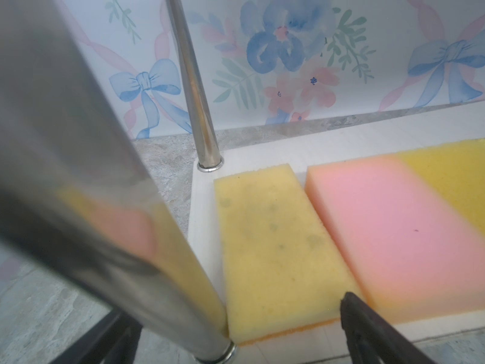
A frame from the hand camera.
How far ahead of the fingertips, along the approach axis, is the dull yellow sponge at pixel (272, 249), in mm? 34 mm
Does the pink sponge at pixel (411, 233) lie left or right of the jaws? right
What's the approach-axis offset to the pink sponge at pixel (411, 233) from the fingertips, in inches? 1.1 in
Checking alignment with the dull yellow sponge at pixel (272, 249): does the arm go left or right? right
